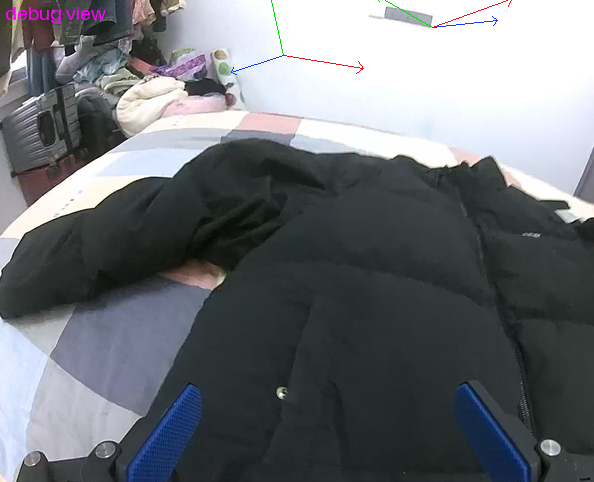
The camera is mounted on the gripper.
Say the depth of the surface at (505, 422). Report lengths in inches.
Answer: 2.5 inches
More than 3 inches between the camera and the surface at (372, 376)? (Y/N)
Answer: Y
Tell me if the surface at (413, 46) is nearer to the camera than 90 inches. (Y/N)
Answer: Y
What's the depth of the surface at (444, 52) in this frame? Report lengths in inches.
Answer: 54.5 inches
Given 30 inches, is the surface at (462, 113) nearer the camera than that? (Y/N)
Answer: N
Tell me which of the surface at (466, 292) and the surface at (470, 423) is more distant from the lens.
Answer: the surface at (466, 292)
